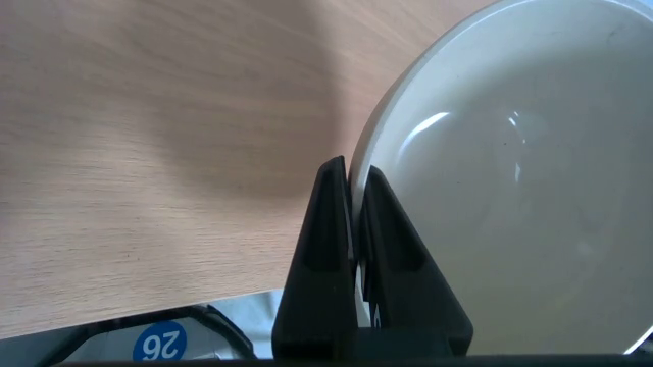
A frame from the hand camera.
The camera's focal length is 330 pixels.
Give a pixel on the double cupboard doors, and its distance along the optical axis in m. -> I can't spot any double cupboard doors.
How far off is the cream bowl at (510, 184) from whoever took this picture? Answer in m. -> 0.163 metres
